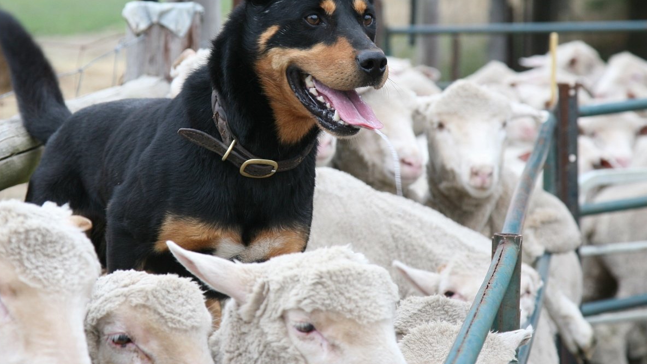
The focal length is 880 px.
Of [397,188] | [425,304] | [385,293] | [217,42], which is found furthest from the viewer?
[397,188]

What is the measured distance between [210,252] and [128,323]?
794 mm

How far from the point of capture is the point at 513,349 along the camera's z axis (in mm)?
2253

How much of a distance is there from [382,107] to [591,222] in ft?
9.72

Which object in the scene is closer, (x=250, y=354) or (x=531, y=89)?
(x=250, y=354)

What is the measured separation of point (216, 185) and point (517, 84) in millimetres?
4727

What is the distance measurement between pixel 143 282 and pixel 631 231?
504 cm

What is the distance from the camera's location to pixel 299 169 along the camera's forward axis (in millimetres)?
2969

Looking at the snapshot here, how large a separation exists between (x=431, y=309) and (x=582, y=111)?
203 cm

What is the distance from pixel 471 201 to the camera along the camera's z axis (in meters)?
4.26

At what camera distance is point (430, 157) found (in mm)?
4340

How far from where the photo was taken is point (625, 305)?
4578 millimetres

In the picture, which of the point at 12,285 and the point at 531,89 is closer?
the point at 12,285

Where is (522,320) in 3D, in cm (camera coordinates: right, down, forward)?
(65, 45, 291)

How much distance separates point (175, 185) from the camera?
2.79m

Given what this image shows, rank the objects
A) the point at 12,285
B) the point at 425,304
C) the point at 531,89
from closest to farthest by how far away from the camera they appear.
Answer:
the point at 12,285 → the point at 425,304 → the point at 531,89

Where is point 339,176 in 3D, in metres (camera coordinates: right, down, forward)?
(0.07, -0.02, 3.85)

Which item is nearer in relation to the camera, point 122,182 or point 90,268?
point 90,268

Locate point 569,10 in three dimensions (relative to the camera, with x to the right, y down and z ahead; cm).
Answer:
(410, -287, 1471)

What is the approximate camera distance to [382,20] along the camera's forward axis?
30.0ft

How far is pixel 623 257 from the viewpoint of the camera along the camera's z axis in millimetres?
6470

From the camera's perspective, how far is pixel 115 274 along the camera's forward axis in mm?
2224

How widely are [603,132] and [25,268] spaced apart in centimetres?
594
